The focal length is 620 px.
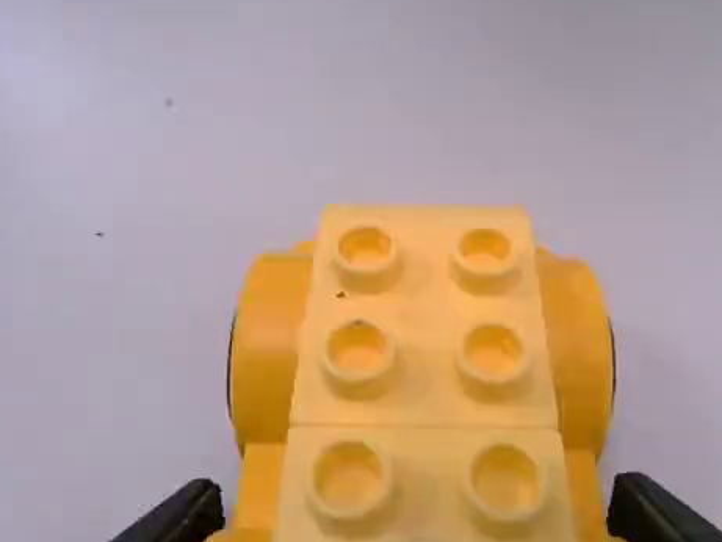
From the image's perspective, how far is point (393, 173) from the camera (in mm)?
156

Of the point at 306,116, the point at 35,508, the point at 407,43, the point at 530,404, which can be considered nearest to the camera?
the point at 530,404

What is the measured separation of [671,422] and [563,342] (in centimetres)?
4.4

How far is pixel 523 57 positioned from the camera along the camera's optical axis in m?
0.186

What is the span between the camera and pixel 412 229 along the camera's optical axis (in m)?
0.089

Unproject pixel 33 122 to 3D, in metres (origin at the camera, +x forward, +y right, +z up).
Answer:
(0.172, -0.087, 0.039)

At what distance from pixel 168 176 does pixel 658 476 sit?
129 millimetres

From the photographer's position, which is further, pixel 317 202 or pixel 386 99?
pixel 386 99

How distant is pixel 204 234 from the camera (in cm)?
14.5

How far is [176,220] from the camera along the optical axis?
148mm

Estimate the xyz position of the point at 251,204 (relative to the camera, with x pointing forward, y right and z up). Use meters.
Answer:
(0.151, -0.026, 0.016)

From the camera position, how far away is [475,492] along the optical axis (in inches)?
2.51

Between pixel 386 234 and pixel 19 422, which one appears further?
pixel 19 422

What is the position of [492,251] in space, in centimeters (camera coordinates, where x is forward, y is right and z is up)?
(8.7, 1.9, 0.3)

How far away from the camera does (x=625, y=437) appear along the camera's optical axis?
11.1cm

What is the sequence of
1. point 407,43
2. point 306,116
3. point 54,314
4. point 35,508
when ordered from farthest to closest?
point 407,43 → point 306,116 → point 54,314 → point 35,508

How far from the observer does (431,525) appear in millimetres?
63

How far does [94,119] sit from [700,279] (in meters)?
0.159

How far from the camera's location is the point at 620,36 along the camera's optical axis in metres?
0.192

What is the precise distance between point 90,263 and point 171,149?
1.53 inches

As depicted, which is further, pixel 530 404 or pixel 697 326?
pixel 697 326

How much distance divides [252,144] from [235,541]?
111 mm

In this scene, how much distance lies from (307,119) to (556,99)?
0.071 m
